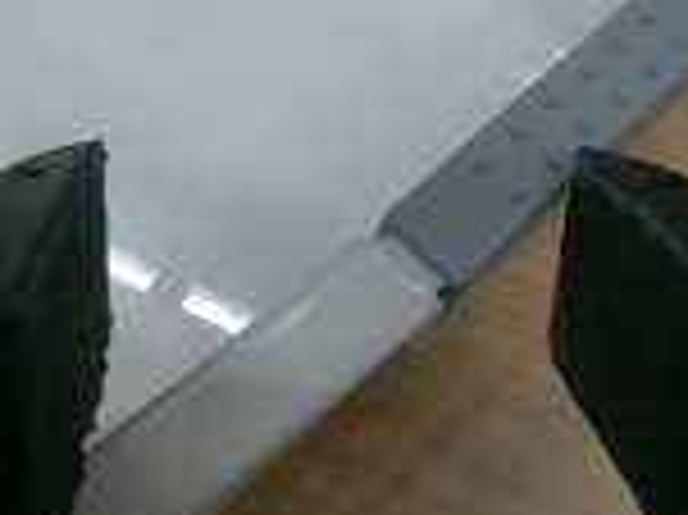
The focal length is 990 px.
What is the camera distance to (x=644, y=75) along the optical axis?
12.2 cm

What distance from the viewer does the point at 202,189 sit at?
0.654 feet

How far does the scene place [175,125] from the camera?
20.6 cm

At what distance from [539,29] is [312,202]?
0.069 m

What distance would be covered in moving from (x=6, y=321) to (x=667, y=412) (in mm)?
53

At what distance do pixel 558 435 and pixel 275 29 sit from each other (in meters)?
0.105

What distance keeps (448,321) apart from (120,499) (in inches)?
4.16

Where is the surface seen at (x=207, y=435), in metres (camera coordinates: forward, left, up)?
(0.095, 0.013, -0.017)

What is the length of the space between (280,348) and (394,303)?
0.042 ft

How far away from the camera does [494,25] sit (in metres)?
0.225

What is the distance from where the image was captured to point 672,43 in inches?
4.95

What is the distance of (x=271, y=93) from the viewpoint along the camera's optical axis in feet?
0.695

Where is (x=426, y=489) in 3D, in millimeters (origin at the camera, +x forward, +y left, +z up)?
(174, -13, -39)

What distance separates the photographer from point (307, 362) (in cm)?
10.0

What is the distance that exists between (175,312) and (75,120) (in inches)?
1.97

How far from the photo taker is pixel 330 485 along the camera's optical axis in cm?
17.2

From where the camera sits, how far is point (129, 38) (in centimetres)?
21.6

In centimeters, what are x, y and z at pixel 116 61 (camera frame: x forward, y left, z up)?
(21.2, 5.1, 4.3)
